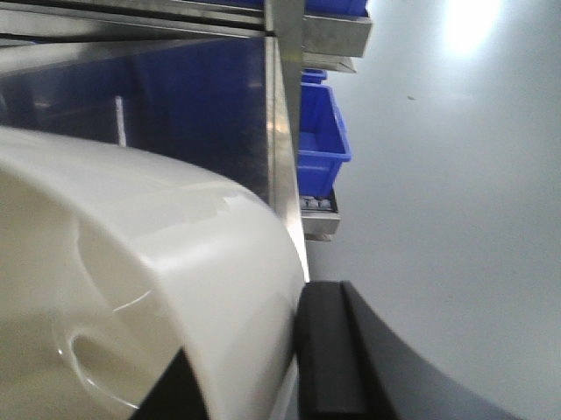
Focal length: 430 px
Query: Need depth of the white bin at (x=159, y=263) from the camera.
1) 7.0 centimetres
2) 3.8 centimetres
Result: 1) 7.0 centimetres
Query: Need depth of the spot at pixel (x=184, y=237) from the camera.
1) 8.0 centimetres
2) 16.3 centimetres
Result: 1) 8.0 centimetres
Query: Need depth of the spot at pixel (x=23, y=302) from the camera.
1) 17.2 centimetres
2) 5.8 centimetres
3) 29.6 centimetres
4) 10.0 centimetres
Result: 1) 17.2 centimetres
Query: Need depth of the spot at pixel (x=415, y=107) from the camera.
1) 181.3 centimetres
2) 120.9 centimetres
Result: 1) 181.3 centimetres
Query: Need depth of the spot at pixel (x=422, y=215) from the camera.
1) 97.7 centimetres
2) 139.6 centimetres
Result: 2) 139.6 centimetres
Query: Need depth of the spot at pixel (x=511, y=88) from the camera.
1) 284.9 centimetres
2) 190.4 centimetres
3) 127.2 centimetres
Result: 2) 190.4 centimetres
